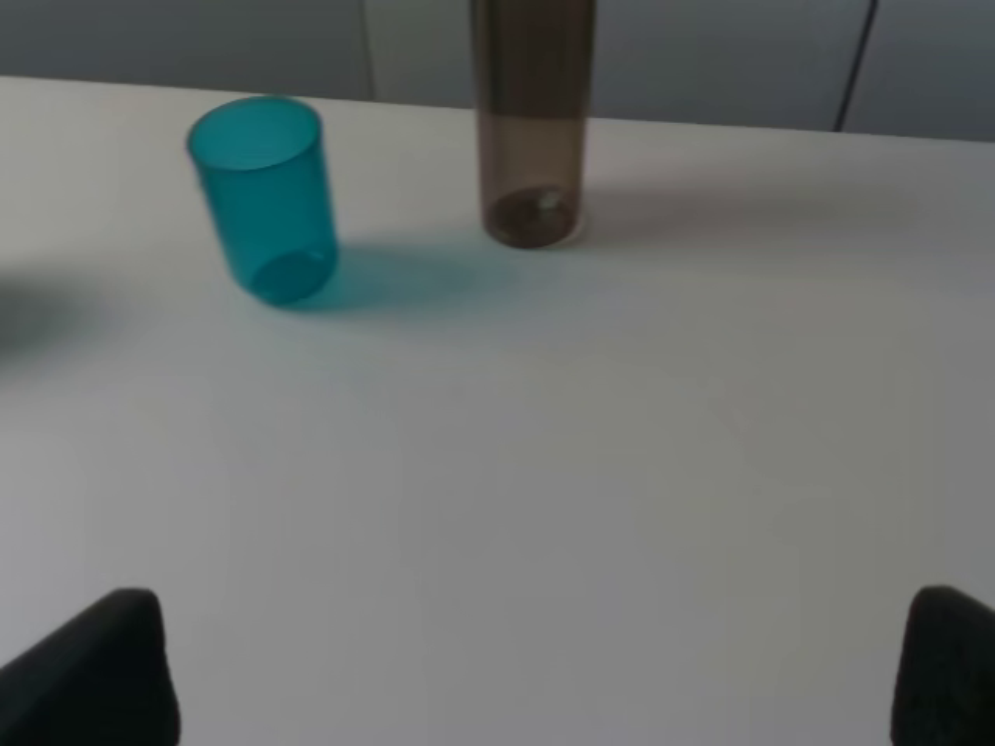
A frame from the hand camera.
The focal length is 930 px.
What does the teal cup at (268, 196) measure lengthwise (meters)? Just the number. 0.114
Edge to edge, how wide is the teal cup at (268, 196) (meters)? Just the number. 0.064
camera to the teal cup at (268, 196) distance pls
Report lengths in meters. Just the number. 0.488
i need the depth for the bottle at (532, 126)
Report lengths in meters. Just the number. 0.512
